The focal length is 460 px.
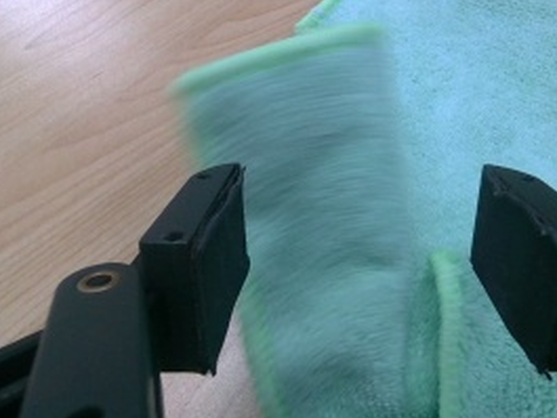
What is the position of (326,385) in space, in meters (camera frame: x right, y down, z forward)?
(0.014, 0.051, 0.130)

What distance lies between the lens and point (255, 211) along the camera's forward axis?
0.503ft

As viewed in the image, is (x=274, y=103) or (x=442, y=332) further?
(x=274, y=103)

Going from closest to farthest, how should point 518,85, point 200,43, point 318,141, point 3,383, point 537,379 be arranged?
point 3,383 < point 537,379 < point 318,141 < point 518,85 < point 200,43

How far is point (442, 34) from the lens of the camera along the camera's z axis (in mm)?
199

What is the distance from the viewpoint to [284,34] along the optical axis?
0.675ft

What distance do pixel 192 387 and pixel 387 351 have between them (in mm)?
59

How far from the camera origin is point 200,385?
0.140 m

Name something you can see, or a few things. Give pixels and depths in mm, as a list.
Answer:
- cloth [328, 196]: 155 mm

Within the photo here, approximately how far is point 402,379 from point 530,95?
12.9 centimetres

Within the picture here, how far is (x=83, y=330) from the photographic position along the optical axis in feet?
0.204

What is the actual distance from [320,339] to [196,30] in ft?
0.493

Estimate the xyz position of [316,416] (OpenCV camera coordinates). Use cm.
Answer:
(1.1, 6.0, 13.1)

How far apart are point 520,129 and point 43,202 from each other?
18.3cm

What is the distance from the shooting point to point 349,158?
15.9 centimetres

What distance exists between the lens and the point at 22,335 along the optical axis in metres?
0.152

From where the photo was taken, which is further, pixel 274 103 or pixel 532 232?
pixel 274 103

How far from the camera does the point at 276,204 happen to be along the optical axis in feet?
0.505
